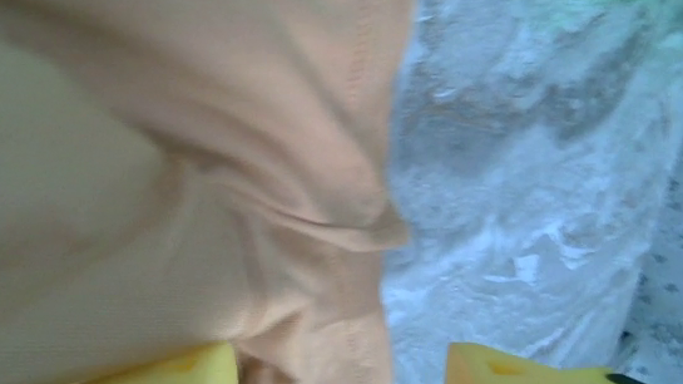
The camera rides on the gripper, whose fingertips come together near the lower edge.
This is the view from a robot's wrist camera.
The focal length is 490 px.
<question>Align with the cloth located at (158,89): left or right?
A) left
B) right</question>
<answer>A) left</answer>
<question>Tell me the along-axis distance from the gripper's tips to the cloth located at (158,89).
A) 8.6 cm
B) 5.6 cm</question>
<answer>B) 5.6 cm</answer>
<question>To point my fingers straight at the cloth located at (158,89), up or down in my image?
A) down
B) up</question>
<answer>B) up</answer>
